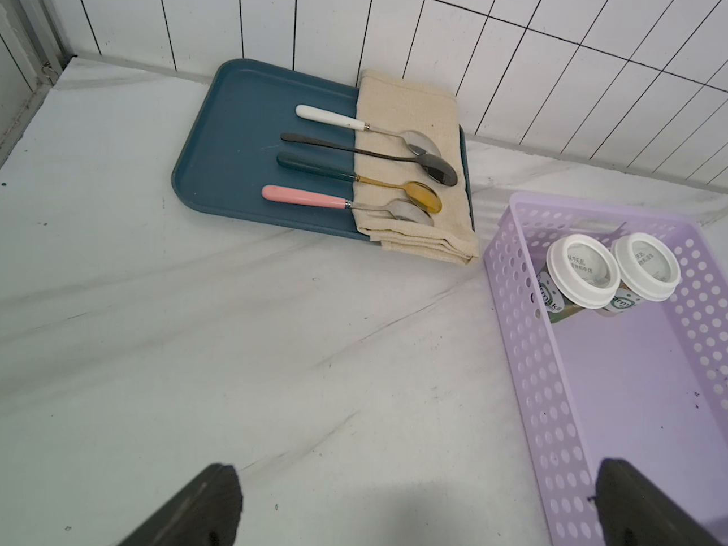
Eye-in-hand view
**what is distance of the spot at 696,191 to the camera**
60.0 centimetres

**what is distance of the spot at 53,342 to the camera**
30.2 centimetres

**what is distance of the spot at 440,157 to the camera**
46.0 centimetres

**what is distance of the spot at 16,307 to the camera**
30.9 centimetres

